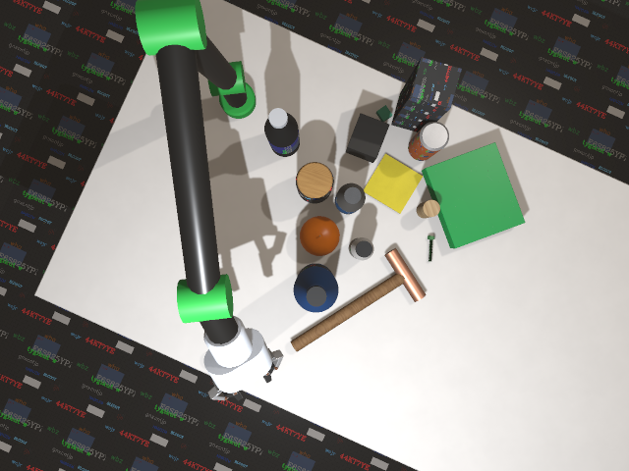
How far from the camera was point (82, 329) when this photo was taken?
76.04 inches

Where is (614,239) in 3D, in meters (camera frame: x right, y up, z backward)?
(0.602, -0.009, -1.157)

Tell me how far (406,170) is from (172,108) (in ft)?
2.13

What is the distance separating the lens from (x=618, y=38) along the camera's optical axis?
1.95m

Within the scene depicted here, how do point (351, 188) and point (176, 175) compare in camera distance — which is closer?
point (176, 175)

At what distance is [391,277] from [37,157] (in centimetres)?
138.8

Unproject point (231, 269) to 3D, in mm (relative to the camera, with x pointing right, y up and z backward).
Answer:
(-166, -68, -1155)

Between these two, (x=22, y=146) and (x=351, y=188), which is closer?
(x=351, y=188)

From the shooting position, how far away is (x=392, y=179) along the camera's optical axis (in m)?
1.15

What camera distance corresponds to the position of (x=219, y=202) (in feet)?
3.79

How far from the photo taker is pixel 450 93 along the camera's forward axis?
93.2cm

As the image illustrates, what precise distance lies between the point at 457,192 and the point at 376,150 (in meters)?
0.18

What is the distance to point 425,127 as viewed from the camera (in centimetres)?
102.5

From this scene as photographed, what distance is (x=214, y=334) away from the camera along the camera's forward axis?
0.72m

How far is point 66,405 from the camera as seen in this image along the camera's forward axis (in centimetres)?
192.9

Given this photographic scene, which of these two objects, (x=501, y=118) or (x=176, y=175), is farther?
(x=501, y=118)

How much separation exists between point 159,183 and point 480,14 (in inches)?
52.68
